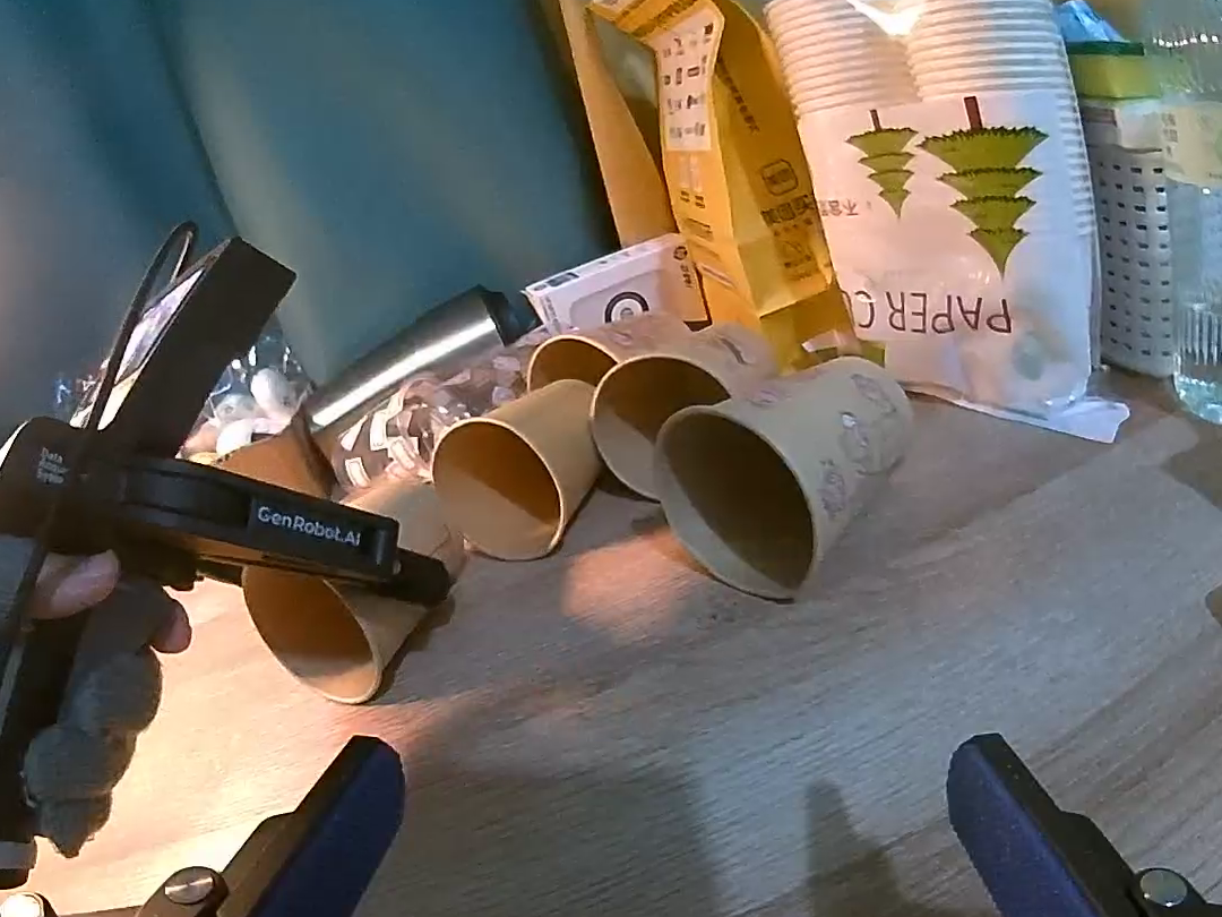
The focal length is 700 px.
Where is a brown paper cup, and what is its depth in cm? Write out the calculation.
Position in the image: (764, 477)
Edge pixels: (695, 556), (846, 358)
Size in pixels = √((846 − 695)² + (556 − 358)²) = 249 px
Real size ≈ 9.5 cm
Distance from the camera = focal length × real size / size in pixels = 700 × 9.5 / 249 = 26.7 cm
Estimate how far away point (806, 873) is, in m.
0.158
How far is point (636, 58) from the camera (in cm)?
39.5
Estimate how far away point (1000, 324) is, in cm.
27.0
